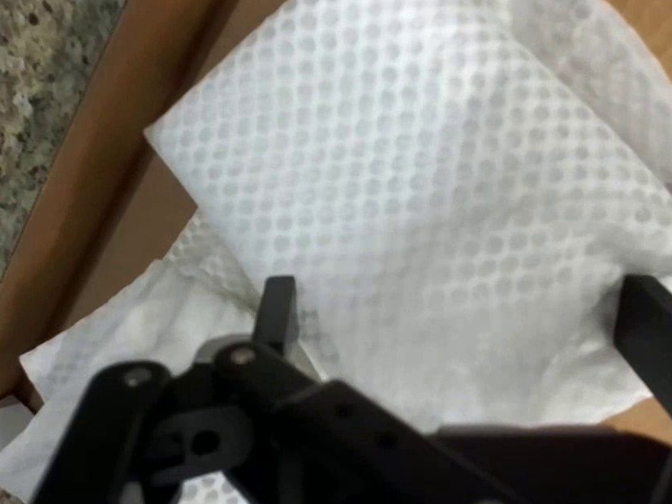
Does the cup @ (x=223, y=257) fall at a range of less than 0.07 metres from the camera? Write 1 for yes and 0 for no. No cup in this image.
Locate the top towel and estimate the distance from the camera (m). (x=428, y=152), 0.162 metres
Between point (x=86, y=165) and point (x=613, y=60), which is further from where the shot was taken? point (x=86, y=165)
